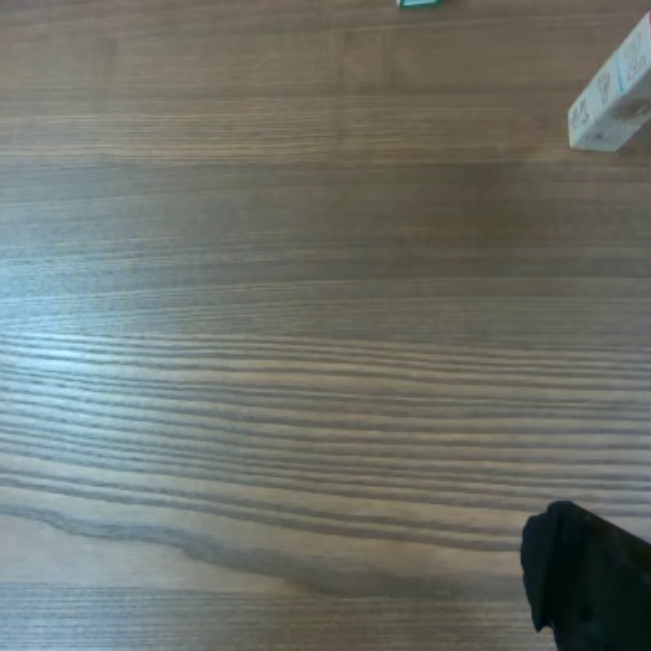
tcp to the tower along the approach axis, how far
In centimetres, please. Answer: ~26.5 centimetres
Based on this wrist cam shot, is the tower left of where the TCP is now? (Y/N) Answer: N
Identify whether the end effector should move up or down in the wrist image to point at the tower. Answer: up
